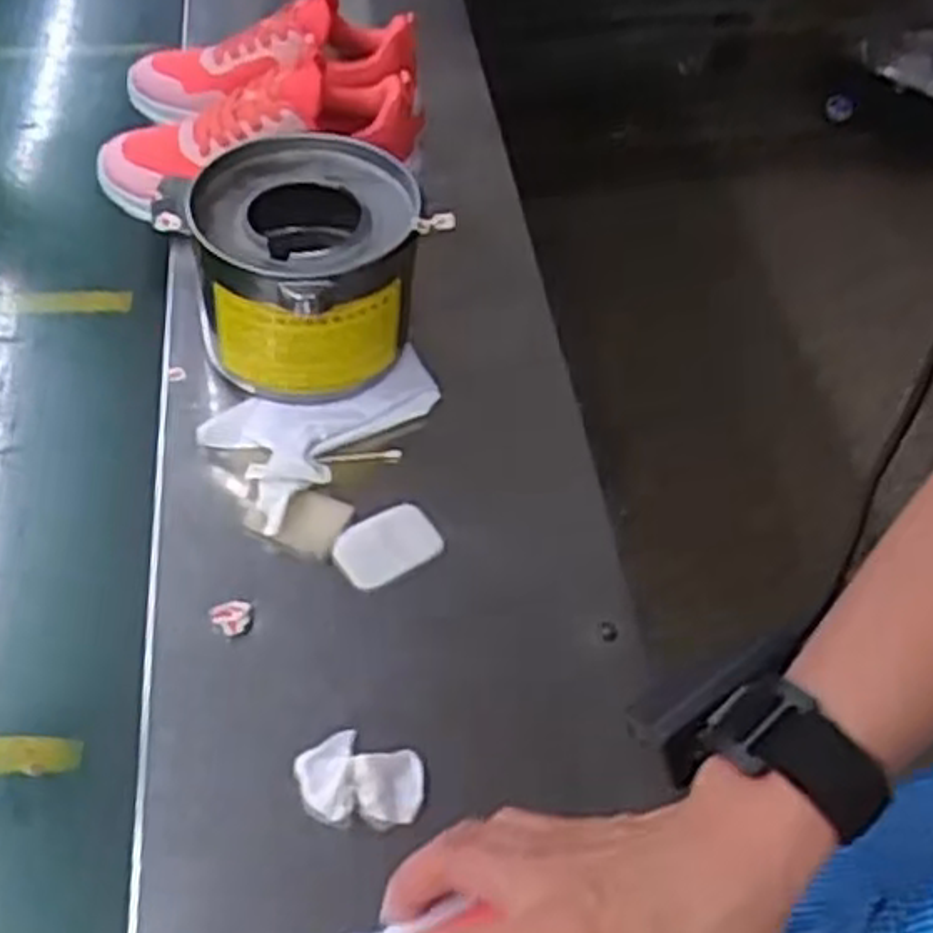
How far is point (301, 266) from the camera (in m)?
0.660
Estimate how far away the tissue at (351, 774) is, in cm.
54.7
